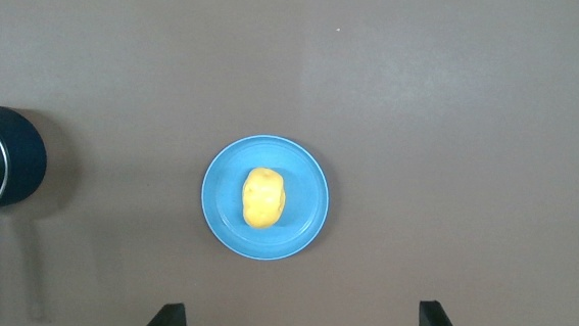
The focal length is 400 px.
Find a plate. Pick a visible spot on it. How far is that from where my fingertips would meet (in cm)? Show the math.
Where the fingertips would meet: at (303, 309), depth ≈ 16.4 cm
Plate: at (280, 240), depth ≈ 63.7 cm
Ahead = object depth - fingertip depth = 63.7 - 16.4 = 47.3 cm
Right of the fingertips ≈ -6.8 cm
Down from the fingertips ≈ 6.2 cm
Total distance = sqrt(ahead^2 + right^2 + down^2) = sqrt(47.3^2 + (-6.8)^2 + 6.2^2) = 48.2 cm
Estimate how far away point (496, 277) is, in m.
0.657
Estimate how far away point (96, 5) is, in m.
0.604
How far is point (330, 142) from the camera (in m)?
0.629
